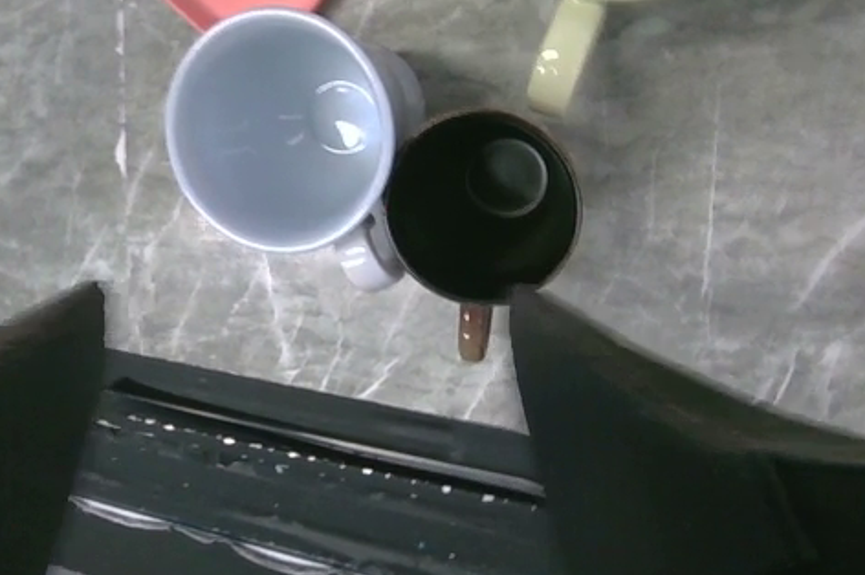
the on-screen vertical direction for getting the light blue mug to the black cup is down
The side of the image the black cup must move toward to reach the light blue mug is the left.
